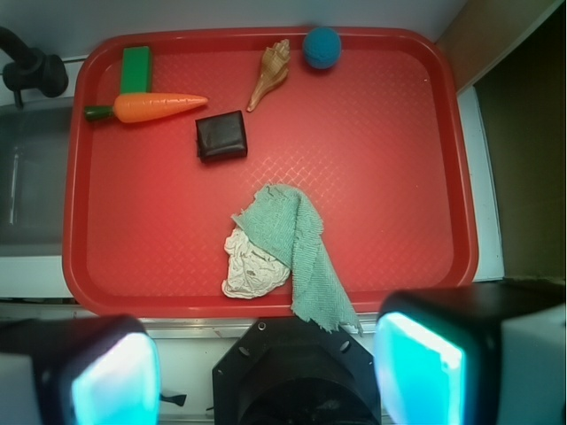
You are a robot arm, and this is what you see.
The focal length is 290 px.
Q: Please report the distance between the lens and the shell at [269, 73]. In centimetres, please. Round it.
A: 29 centimetres
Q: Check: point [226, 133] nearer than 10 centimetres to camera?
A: nope
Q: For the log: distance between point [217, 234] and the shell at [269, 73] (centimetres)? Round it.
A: 17 centimetres
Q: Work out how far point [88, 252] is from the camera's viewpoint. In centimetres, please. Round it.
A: 28 centimetres
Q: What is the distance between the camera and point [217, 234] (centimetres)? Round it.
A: 28 centimetres
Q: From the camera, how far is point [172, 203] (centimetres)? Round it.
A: 28 centimetres
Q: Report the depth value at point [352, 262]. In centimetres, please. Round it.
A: 28 centimetres
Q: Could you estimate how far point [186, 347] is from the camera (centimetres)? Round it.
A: 27 centimetres
